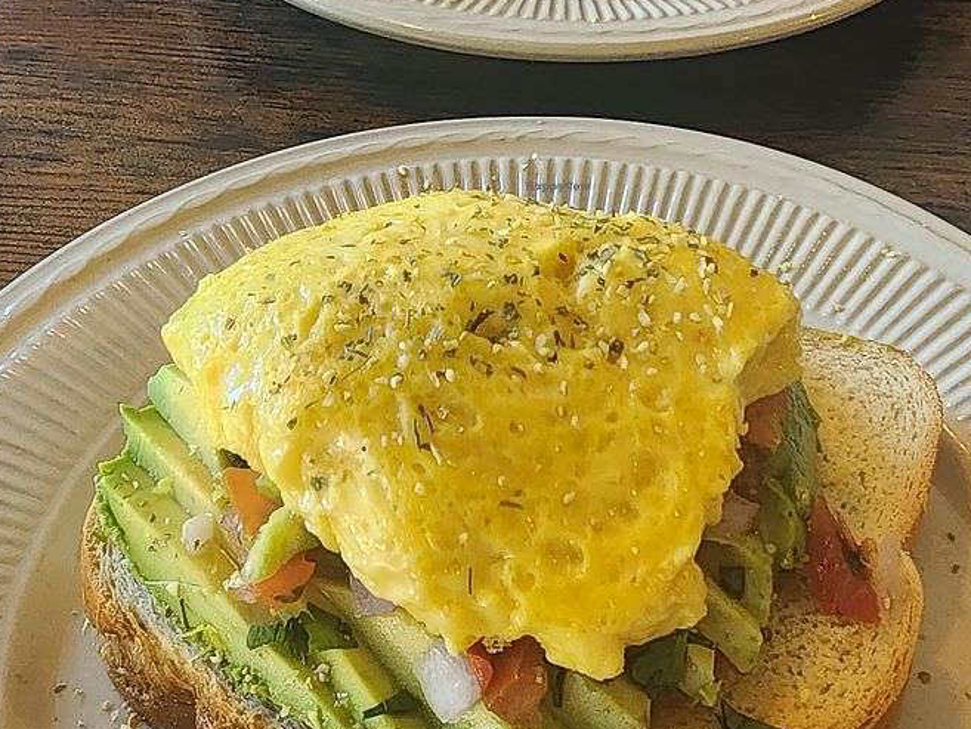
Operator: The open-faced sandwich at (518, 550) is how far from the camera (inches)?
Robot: 11.3 in
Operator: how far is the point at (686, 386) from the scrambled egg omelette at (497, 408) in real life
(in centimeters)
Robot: 3.3 cm
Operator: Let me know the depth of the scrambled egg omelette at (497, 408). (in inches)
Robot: 11.8 in
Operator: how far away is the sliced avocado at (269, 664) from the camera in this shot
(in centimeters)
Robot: 31.2 cm
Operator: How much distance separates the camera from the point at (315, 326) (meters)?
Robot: 0.310 m
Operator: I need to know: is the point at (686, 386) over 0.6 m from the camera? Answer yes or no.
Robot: No
